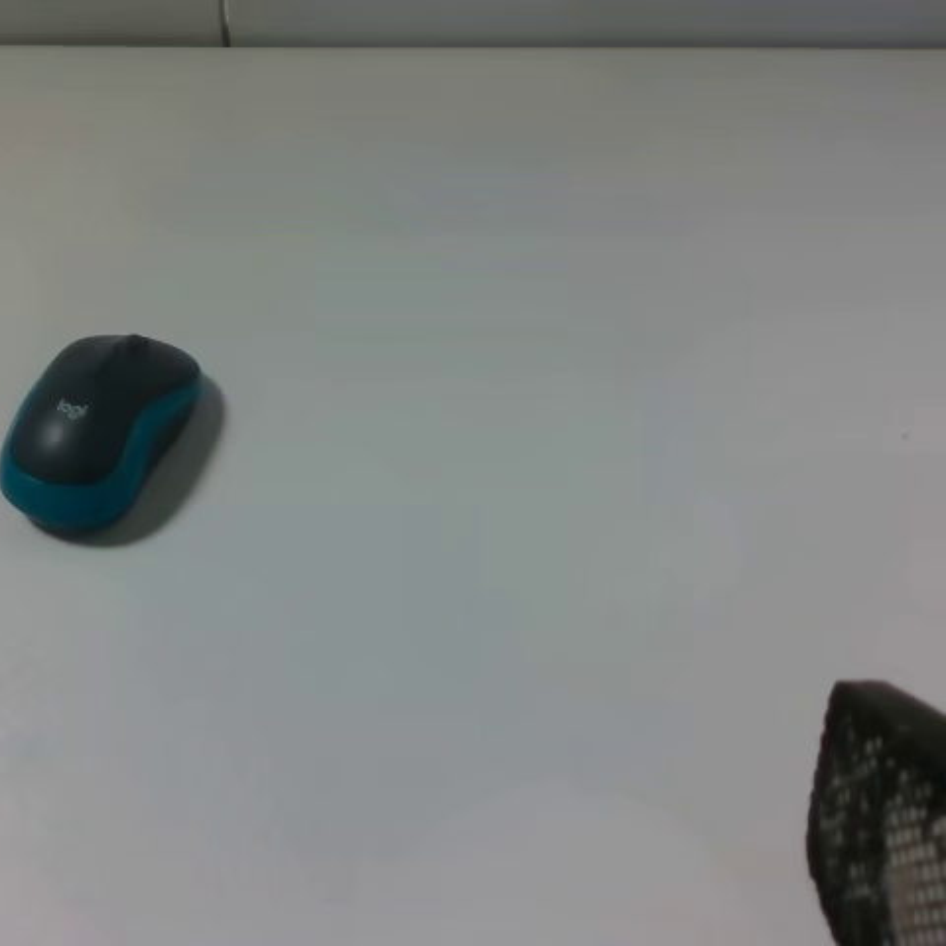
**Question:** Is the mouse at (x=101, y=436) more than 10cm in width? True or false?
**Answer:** false

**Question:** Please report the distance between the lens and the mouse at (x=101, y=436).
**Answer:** 44.3cm

